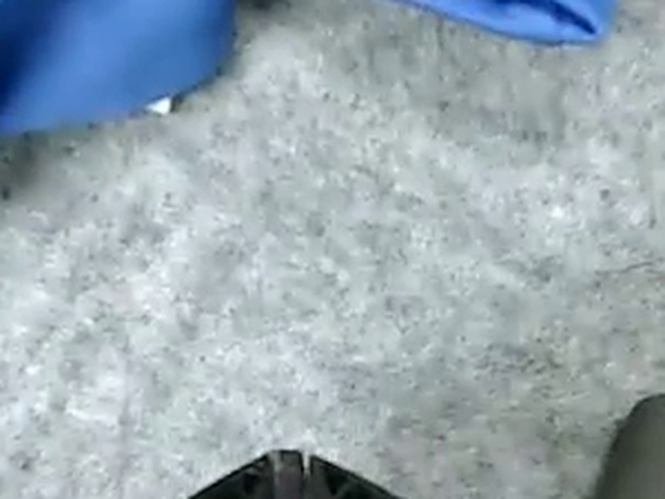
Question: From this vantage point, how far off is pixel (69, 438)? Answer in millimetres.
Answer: 162 mm

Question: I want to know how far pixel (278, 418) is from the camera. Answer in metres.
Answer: 0.162 m

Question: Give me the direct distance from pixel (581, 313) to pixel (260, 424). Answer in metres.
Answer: 0.055 m

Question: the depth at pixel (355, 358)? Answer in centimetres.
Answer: 16.1 cm

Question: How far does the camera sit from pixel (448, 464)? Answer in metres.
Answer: 0.164 m

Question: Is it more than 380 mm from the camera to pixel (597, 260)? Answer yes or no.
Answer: no

